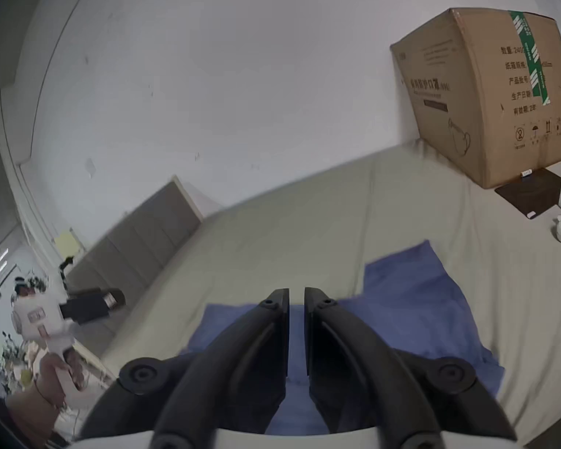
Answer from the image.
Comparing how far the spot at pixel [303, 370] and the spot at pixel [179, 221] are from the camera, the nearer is the spot at pixel [303, 370].
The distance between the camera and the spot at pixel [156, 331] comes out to 61.7 cm.
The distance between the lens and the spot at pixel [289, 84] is 87.9 cm.
